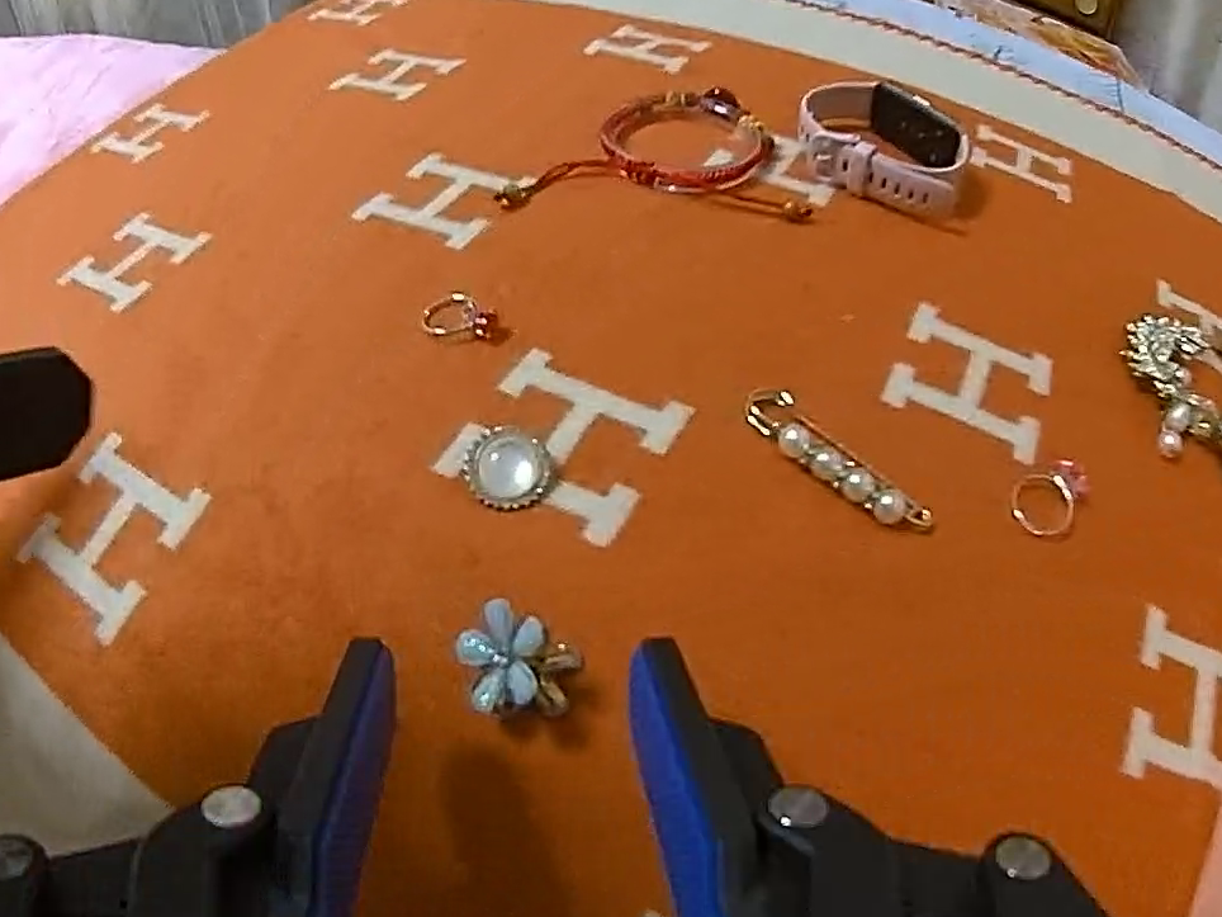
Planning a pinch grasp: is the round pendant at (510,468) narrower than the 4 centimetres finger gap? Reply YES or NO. YES
